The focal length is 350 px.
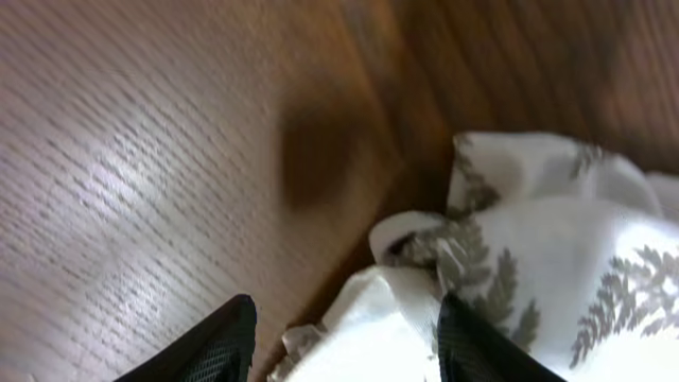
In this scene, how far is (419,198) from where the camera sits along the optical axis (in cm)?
13.3

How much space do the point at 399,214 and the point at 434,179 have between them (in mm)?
19

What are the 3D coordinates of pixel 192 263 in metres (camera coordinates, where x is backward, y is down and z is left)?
(-0.126, 0.026, 0.055)

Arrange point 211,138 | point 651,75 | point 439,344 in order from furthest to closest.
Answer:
point 651,75
point 211,138
point 439,344

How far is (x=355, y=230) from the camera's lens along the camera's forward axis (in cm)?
13.3

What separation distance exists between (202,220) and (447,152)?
0.304 feet

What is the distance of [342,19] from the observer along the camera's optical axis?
0.109 meters

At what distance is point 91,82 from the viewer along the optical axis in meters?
0.102

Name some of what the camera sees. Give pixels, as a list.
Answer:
- clothes [552, 266]

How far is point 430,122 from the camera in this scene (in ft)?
0.409

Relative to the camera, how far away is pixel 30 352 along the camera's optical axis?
0.125 meters

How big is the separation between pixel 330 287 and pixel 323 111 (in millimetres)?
69

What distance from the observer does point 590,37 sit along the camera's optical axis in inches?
4.93

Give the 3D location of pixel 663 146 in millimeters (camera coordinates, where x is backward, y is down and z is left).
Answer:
(-146, -19, -138)

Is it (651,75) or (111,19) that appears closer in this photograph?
(111,19)

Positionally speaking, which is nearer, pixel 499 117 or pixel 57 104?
pixel 57 104

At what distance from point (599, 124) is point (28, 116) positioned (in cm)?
20.1

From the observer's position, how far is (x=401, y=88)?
4.69 inches
